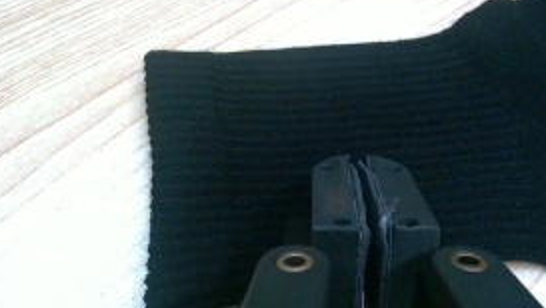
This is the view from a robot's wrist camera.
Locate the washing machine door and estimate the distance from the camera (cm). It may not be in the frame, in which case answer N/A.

N/A

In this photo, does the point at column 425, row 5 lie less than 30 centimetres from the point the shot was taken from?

Yes.

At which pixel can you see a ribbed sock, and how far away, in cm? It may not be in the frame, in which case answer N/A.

column 453, row 141, 12 centimetres

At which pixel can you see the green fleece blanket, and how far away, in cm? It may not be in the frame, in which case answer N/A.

N/A

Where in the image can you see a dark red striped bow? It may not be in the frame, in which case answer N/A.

N/A

